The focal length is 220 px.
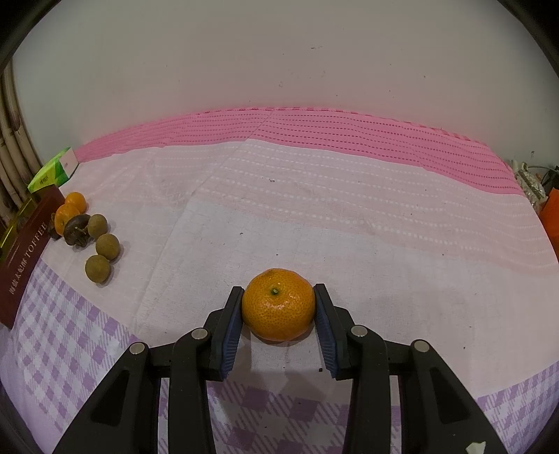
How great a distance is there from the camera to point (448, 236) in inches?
5.76

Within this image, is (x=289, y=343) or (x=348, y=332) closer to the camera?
(x=348, y=332)

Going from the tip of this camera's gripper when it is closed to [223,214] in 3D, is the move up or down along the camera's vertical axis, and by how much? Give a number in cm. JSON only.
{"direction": "up", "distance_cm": 5.5}

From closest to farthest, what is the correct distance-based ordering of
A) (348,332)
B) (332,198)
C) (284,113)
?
(348,332) → (332,198) → (284,113)

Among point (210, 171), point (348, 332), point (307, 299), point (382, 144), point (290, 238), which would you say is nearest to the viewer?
point (348, 332)

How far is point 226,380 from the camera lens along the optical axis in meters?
0.097

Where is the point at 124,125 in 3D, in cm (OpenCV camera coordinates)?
(-43.0, -31.1, 43.4)

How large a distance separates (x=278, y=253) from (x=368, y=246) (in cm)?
6.5

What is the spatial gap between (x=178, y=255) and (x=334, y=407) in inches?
5.81

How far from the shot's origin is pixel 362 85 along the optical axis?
0.925 feet

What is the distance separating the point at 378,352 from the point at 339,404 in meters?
0.053

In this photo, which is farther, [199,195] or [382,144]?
[382,144]

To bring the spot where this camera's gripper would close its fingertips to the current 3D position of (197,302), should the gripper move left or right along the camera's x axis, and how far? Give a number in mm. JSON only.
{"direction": "left", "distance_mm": 53}

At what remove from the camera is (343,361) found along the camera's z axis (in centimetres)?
6.3

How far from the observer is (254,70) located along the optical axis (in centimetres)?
30.5

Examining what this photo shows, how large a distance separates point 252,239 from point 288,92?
1.035ft

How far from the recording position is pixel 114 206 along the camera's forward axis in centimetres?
20.7

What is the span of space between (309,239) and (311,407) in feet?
0.368

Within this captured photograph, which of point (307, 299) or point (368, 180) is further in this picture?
point (368, 180)

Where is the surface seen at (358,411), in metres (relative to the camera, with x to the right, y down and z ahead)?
(0.021, 0.045, 0.039)

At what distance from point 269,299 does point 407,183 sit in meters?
0.193

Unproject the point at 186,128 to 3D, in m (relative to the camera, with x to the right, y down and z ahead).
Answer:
(-0.166, -0.196, 0.333)

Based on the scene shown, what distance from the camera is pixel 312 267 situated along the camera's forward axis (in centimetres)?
14.1

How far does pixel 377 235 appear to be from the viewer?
154mm

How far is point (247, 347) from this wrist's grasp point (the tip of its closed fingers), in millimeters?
37

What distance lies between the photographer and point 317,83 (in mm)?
303

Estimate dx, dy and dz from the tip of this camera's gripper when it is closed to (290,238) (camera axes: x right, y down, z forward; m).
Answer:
(0.009, -0.035, 0.029)
